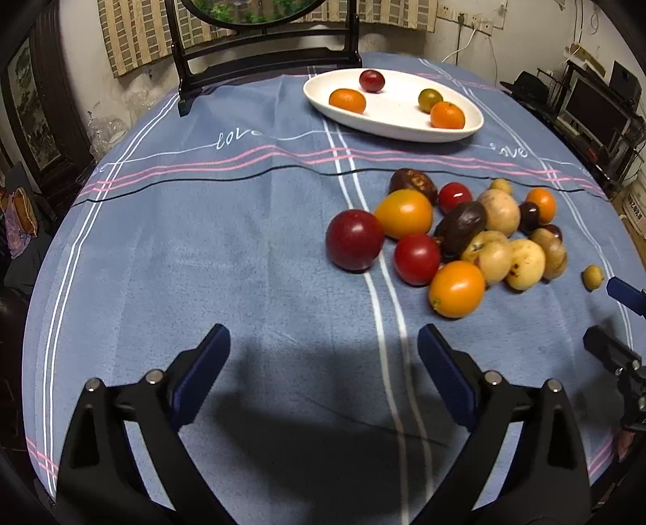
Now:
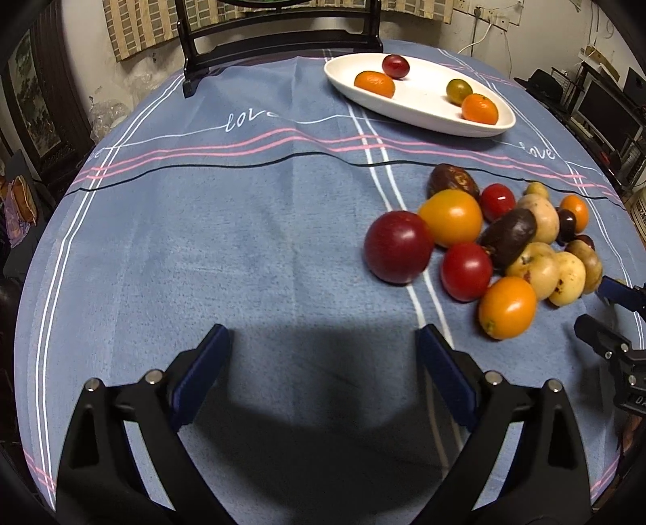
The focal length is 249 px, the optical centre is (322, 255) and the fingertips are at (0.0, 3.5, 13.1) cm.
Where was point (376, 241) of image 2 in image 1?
[333, 235]
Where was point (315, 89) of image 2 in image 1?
[295, 108]
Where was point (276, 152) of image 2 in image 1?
[258, 166]
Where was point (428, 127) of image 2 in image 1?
[395, 136]
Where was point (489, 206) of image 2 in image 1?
[446, 203]
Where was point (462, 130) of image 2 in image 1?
[428, 136]
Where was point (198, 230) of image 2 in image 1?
[194, 233]
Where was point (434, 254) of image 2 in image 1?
[389, 245]
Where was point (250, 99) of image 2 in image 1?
[238, 119]
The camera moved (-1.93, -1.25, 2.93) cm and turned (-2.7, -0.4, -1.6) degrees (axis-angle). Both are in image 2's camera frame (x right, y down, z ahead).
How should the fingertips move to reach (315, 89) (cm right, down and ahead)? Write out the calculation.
Same point in image 1: (295, 108)
Lens distortion: too large to triangulate
Estimated depth ≈ 25.3 cm
Right of the camera ≈ -0.9 cm
Down from the camera ≈ -20.2 cm
From the fingertips = (right, down, depth) − fingertips = (-0.9, -20.2, 25.3) − (0.0, 3.5, 13.1) = (-0.9, -23.7, 12.2) cm
Is that point where the fingertips would close? no
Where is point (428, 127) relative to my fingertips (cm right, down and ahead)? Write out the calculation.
Same point in image 1: (395, 136)
Lens distortion: too large to triangulate
Estimated depth ≈ 19.5 cm
Right of the camera ≈ 10.0 cm
Down from the camera ≈ -12.1 cm
From the fingertips = (right, down, depth) − fingertips = (10.0, -12.1, 19.5) − (0.0, 3.5, 13.1) = (10.0, -15.6, 6.4) cm
Is that point where the fingertips would close? no
